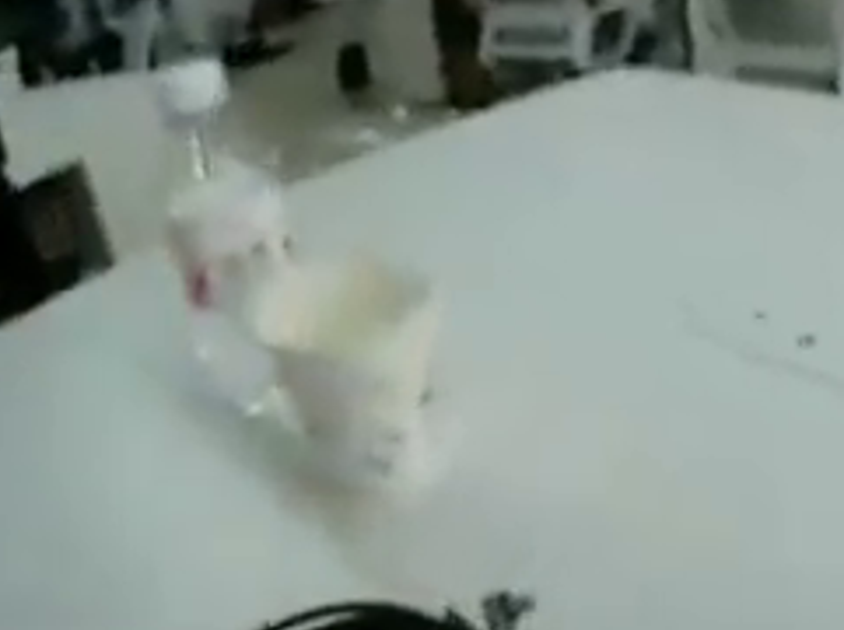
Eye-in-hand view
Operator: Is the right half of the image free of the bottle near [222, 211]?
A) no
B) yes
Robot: B)
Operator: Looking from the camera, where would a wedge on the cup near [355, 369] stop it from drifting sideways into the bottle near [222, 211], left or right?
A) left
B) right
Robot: A)
